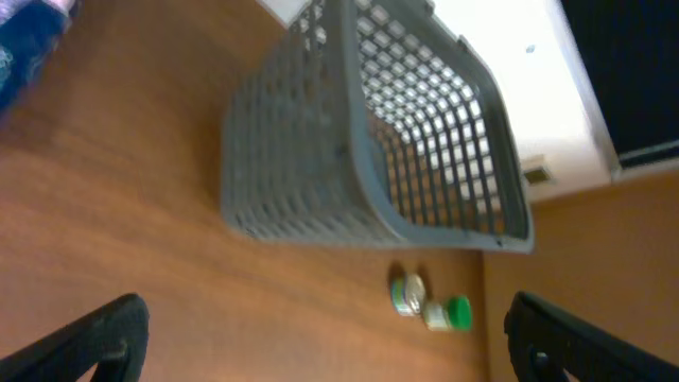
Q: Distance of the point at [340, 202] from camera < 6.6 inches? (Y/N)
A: N
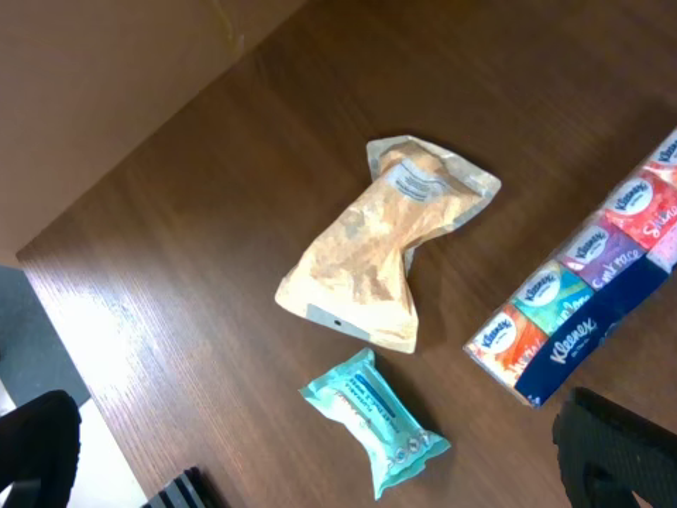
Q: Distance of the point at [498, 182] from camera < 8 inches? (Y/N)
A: N
